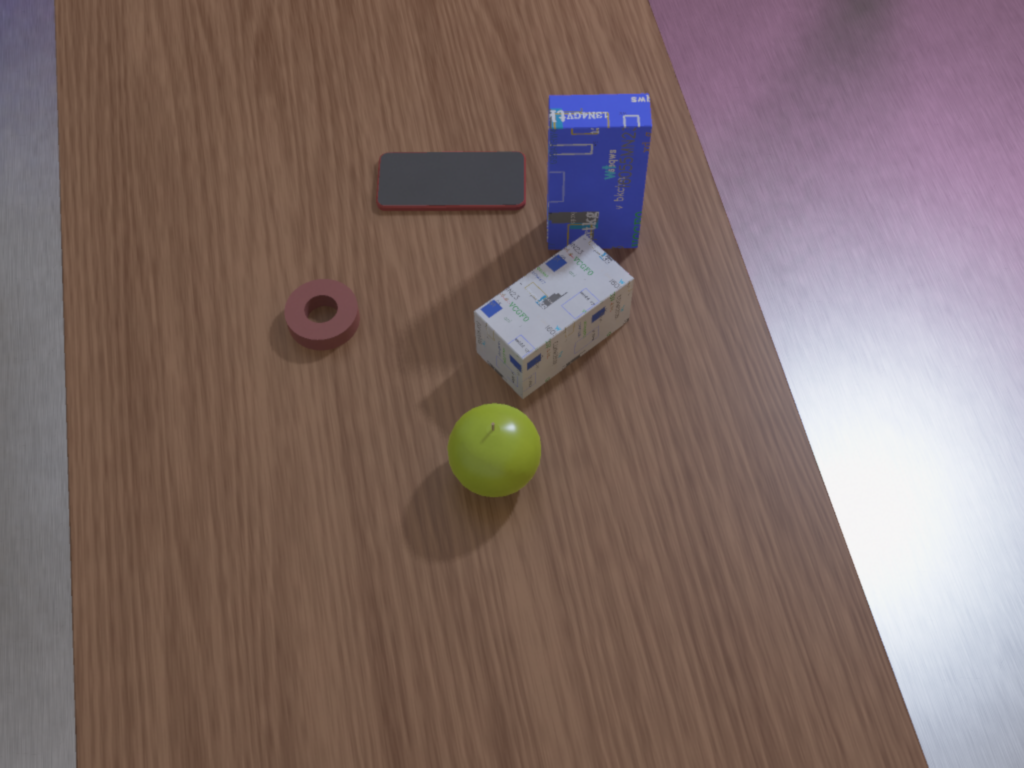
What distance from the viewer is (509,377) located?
1174 mm

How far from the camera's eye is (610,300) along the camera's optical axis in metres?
1.16

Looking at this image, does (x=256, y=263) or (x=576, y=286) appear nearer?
(x=576, y=286)

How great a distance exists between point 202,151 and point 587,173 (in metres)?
0.43

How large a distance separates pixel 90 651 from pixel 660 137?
0.75 meters

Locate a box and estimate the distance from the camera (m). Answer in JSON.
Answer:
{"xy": [553, 315], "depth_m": 1.142}

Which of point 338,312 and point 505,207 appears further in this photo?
point 505,207

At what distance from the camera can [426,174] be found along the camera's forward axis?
1307mm

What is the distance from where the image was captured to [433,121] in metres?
1.35

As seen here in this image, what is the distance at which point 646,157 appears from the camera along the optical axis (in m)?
1.15

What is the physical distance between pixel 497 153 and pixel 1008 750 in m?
1.10

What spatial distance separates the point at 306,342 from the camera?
47.32 inches

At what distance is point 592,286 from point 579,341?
54mm

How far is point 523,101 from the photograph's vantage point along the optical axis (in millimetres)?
1367

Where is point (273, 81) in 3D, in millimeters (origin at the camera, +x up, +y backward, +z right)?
(328, -1387, -259)

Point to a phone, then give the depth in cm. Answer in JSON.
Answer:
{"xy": [451, 181], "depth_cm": 130.2}

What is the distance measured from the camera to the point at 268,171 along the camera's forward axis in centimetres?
132.2

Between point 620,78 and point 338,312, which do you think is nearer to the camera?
point 338,312

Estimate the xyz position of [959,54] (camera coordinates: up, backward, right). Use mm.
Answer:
(622, -2409, 844)
